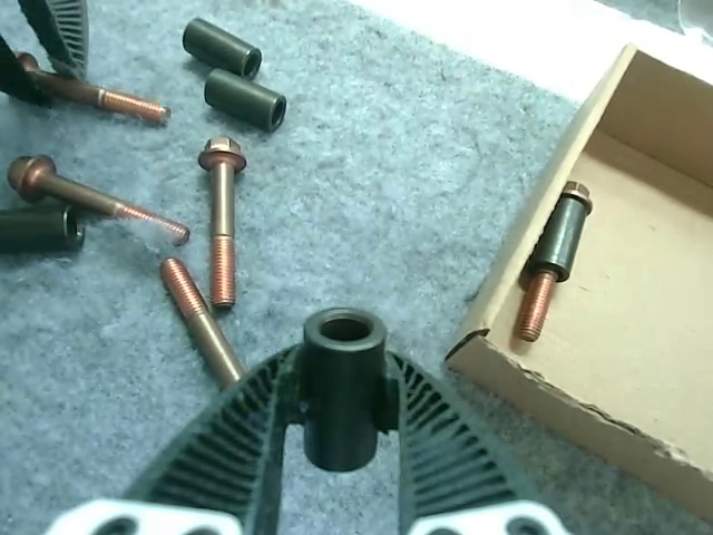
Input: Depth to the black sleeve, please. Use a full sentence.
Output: The distance from the camera to the black sleeve comes out to 111mm.
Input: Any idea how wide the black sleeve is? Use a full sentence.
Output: To fit around the black sleeve, the fingers should spread 20mm.
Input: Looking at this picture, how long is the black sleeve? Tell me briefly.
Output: At its longest, the black sleeve measures roughly 38mm.
